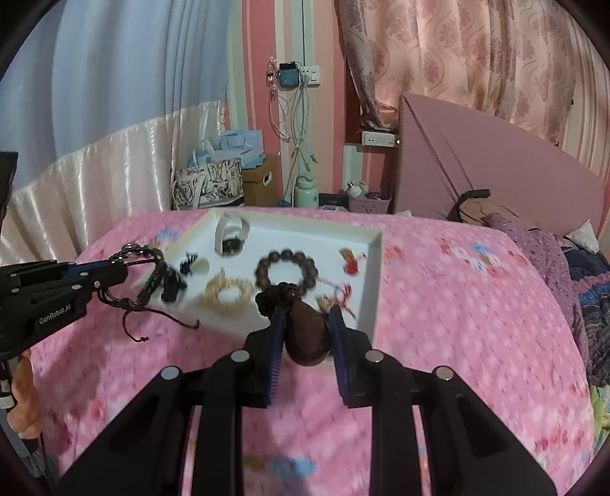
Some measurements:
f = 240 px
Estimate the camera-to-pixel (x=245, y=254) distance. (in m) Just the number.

0.379

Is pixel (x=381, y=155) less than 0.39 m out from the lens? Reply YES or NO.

NO.

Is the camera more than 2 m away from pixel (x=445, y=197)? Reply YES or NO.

NO.

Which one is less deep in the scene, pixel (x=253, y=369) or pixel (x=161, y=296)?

pixel (x=253, y=369)

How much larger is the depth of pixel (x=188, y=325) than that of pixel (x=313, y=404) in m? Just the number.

0.072

